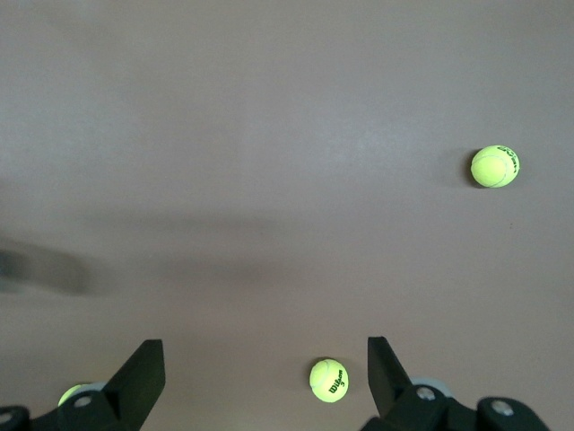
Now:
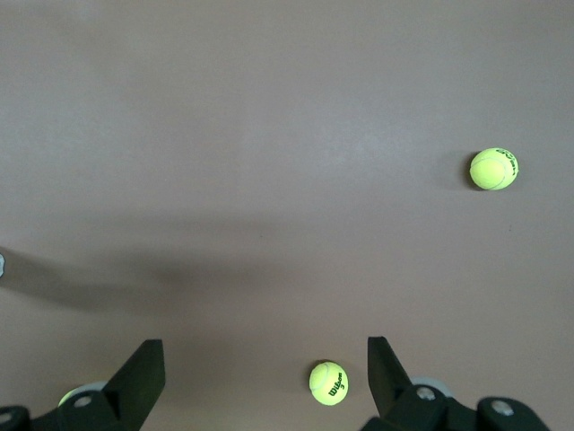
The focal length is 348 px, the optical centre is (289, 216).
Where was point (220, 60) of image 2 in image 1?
[220, 57]
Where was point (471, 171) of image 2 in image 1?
[472, 168]
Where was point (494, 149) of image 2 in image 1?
[495, 146]
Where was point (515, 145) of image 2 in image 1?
[516, 143]
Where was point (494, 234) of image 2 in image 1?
[495, 232]
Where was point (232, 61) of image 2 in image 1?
[233, 58]
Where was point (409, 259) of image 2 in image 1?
[410, 256]
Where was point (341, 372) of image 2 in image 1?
[341, 369]
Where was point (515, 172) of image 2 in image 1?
[516, 170]
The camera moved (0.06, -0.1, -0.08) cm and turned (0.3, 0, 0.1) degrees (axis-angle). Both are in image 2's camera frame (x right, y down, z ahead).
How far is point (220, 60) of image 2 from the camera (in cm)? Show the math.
Match in image 1: (220, 57)
Lens distortion: small
Corrected for the turn = (220, 57) rotated by (-0.3, 0, -0.1) degrees = (220, 59)
Parallax in y = 59 - 60 = -1 px, too small to triangulate
Estimated depth ≈ 58.1 cm
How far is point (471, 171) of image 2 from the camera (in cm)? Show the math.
Match in image 1: (472, 168)
Lens distortion: small
Corrected for the turn = (472, 168) rotated by (-0.3, 0, -0.1) degrees = (472, 170)
Parallax in x = 472 - 471 = 1 px, too small to triangulate
Estimated depth ≈ 56.2 cm
